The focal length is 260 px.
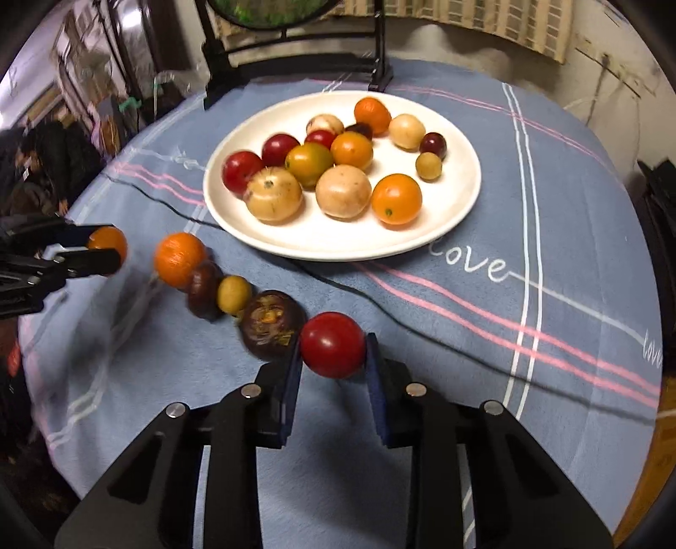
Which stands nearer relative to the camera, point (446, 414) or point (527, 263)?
point (446, 414)

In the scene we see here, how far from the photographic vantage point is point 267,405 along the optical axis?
0.071 m

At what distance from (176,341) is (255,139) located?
225mm

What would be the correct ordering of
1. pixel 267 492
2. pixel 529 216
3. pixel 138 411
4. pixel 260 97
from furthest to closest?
pixel 260 97, pixel 529 216, pixel 138 411, pixel 267 492

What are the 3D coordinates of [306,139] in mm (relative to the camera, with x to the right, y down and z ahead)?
(-27, -130, 223)

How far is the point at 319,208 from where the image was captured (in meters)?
0.209

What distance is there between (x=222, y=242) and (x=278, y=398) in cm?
17.2

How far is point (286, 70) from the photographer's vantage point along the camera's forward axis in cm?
36.5

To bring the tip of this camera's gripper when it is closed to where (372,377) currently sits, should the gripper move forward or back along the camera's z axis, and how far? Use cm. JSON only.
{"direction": "back", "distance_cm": 3.8}

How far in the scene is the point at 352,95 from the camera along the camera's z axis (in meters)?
0.266

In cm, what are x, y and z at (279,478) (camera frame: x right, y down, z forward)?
(-3.3, 12.1, 11.8)

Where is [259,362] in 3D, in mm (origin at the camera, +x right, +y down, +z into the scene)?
(-49, 57, 158)

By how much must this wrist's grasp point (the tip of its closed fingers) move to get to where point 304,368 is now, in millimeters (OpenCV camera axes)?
(-20, 21, 24)

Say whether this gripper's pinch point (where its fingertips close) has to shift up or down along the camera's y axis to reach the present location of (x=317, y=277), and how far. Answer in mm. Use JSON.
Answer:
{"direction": "up", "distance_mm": 35}

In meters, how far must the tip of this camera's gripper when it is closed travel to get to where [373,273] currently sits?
0.068

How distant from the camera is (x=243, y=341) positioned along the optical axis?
149mm

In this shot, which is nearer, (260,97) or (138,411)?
(138,411)

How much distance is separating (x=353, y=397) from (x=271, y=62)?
53.9cm

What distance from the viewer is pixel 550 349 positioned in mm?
128

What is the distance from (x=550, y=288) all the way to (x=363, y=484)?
0.189 meters

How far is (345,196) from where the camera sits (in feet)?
0.591

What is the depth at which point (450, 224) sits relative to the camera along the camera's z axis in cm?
15.7

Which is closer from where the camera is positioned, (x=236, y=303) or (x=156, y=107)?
(x=236, y=303)

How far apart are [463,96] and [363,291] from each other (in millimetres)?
358

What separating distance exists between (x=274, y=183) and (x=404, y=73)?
0.399 m

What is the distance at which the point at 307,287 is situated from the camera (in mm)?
179

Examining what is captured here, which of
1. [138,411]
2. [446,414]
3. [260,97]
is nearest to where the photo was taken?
[446,414]
